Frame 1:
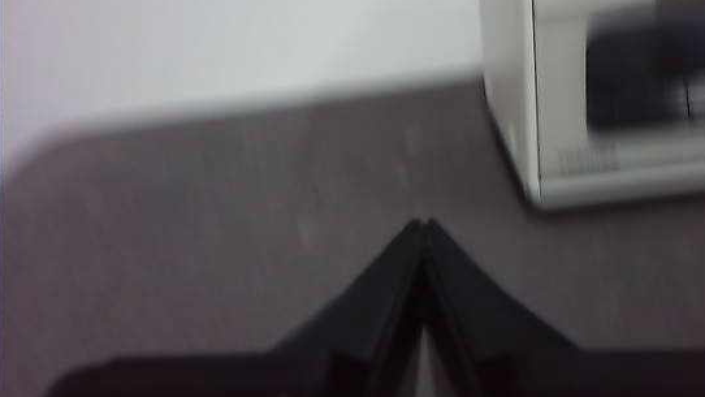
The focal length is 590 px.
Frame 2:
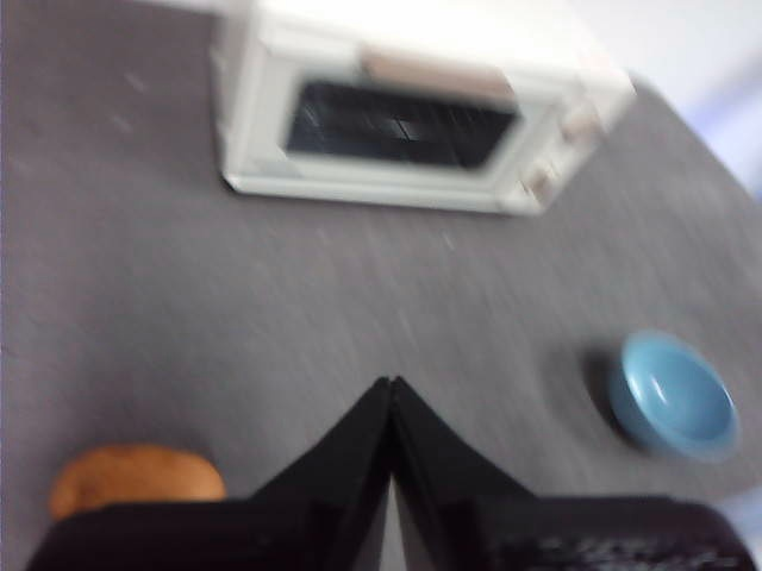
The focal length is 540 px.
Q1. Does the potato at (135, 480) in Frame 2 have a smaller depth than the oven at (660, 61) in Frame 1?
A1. Yes.

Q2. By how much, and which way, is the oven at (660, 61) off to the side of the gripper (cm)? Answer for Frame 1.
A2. 15.3 to the right

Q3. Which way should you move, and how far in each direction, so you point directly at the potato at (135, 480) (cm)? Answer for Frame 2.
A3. 14.6 to the left; 14.2 down

